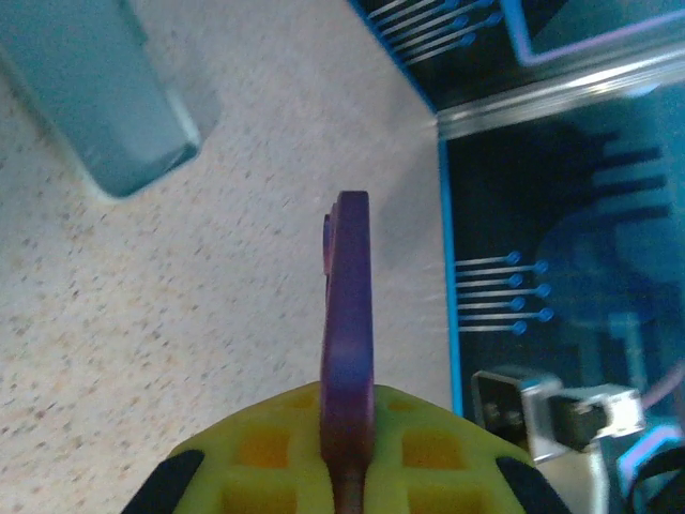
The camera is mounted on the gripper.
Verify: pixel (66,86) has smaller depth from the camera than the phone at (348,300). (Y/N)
N
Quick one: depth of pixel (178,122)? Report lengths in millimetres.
Close to 239 mm.
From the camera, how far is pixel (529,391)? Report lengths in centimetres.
I'd say 20.4 cm.
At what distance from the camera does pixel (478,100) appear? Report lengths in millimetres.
Roughly 703 mm.
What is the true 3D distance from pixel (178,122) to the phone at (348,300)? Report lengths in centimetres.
~20.8 cm
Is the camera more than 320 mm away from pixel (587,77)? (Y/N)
Y
